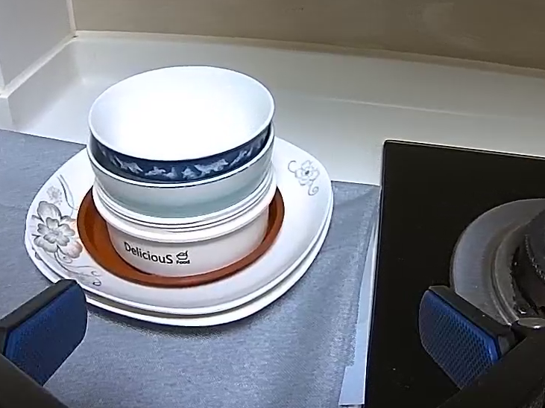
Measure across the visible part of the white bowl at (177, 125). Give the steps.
True size ≈ 11.4 cm
Edges: (89, 131), (271, 119)
Size in the image = sqrt((271 - 89)^2 + (131 - 119)^2) = 182 px
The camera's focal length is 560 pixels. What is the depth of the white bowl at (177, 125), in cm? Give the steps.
Depth = focal length * true size / size in the image = 560 * 11.4 / 182 = 35.1 cm
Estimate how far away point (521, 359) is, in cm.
7.6
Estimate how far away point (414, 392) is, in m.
0.29
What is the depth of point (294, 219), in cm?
39.2
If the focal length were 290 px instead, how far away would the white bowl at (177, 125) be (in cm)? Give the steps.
Depth = focal length * true size / size in the image = 290 * 11.4 / 182 = 18.2 cm
